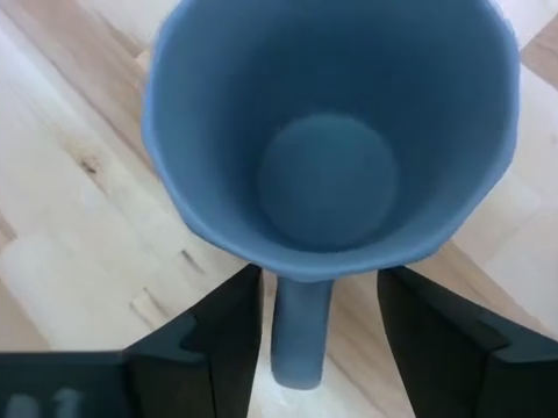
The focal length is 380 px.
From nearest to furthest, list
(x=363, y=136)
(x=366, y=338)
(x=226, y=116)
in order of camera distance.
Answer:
(x=226, y=116) → (x=363, y=136) → (x=366, y=338)

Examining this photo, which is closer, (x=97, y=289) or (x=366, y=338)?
(x=366, y=338)

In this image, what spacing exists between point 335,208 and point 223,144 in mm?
49

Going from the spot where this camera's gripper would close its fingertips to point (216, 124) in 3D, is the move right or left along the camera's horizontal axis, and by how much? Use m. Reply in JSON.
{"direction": "left", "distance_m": 0.031}

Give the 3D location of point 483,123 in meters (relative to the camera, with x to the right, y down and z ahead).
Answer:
(0.047, -0.020, 0.086)

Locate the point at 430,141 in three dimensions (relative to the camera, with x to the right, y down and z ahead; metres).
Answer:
(0.046, -0.021, 0.113)

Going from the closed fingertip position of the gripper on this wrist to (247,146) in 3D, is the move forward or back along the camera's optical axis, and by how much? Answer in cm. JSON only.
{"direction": "forward", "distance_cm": 2.9}

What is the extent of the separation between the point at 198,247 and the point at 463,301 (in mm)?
135

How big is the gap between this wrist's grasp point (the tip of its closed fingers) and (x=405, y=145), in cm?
5.7

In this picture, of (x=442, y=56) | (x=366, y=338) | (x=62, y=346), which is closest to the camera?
(x=442, y=56)

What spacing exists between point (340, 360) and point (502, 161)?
0.401ft

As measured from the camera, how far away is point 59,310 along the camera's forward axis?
0.19 m

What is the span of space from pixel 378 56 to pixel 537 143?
106mm

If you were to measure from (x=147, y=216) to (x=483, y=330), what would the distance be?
0.546 ft

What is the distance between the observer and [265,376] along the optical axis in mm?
172

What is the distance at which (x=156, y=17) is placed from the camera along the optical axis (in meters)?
0.21

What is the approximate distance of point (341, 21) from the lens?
113 millimetres

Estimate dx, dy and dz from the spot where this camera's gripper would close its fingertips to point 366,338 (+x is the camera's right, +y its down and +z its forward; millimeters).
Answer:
(28, 38, 59)

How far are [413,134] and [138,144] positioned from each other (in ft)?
0.47

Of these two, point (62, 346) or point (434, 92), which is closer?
point (434, 92)

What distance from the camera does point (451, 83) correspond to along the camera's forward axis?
0.10 m

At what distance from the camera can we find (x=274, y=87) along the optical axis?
0.13m

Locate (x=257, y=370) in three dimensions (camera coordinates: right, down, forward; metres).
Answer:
(-0.010, 0.075, 0.173)

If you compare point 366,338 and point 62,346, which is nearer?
point 366,338

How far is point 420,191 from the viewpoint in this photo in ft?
0.39

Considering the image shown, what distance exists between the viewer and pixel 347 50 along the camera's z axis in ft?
0.40

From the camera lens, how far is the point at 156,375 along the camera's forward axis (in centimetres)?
4.0
